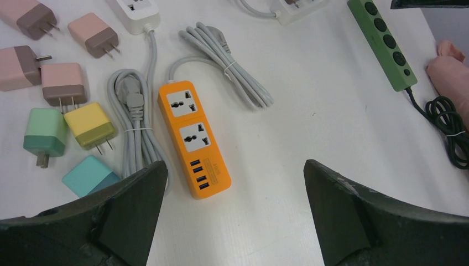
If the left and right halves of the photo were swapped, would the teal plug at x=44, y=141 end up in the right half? Yes.
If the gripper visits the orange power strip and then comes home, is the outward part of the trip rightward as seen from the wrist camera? No.
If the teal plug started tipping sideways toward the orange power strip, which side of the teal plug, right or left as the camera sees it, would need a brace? Right.
